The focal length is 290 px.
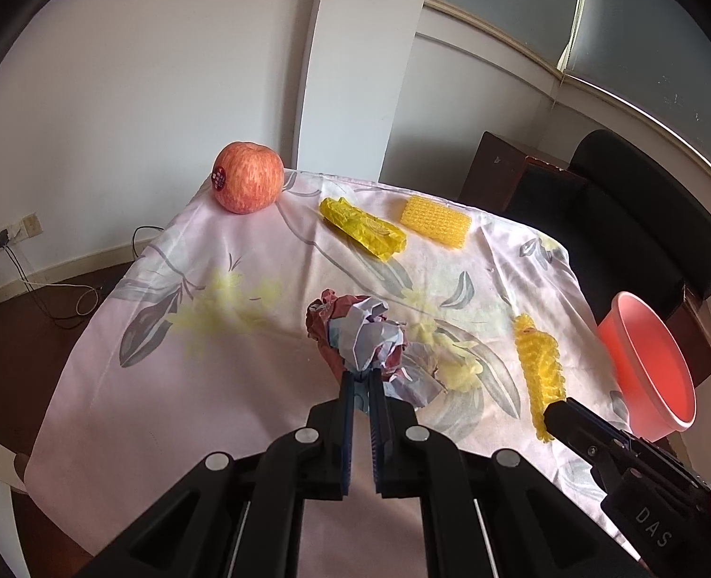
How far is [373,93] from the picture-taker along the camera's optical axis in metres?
0.682

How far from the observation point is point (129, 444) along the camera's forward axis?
11.6 cm

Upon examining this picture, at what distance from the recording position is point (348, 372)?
0.118 meters

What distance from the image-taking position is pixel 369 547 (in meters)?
0.108

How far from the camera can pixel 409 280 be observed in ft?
0.871

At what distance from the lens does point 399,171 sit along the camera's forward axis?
1.189 meters

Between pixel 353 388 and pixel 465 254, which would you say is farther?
pixel 465 254

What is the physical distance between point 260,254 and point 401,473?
0.757 ft

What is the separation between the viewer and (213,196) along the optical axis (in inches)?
11.74

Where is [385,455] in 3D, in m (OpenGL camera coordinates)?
(0.008, -0.045, -0.069)

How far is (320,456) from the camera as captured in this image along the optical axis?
0.071m

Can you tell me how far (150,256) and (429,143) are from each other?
46.89 inches

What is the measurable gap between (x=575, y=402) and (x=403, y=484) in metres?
0.116

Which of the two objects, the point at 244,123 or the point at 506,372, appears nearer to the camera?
the point at 506,372

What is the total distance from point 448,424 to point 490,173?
813 mm

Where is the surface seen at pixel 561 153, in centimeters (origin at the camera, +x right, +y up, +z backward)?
(108.3, 74.7, -113.6)

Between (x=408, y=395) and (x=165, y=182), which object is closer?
(x=408, y=395)

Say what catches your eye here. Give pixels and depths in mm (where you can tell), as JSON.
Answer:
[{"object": "crumpled paper wad", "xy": [360, 333], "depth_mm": 120}, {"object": "dark chair", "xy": [648, 213]}, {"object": "tablecloth", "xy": [199, 373], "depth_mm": 165}, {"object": "crumpled yellow wrapper", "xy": [362, 228], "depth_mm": 274}, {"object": "apple", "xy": [247, 178], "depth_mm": 262}]
